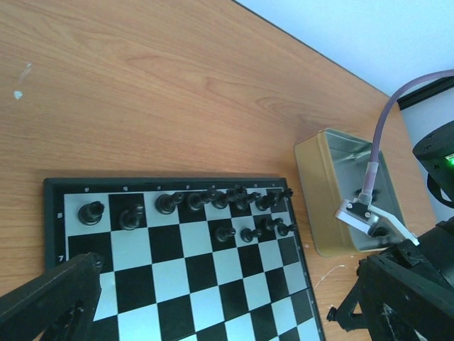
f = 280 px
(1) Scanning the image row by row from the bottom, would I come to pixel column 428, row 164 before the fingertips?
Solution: no
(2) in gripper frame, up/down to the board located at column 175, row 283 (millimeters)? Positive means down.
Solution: 120
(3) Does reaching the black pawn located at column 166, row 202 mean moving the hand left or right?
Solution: left
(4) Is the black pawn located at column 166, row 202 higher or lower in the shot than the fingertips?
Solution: higher
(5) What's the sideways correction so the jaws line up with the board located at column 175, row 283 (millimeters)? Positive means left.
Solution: 46
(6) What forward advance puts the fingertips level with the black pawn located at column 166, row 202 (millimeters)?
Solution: 143
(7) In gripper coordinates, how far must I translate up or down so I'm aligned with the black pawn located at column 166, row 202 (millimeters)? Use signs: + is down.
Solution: 59
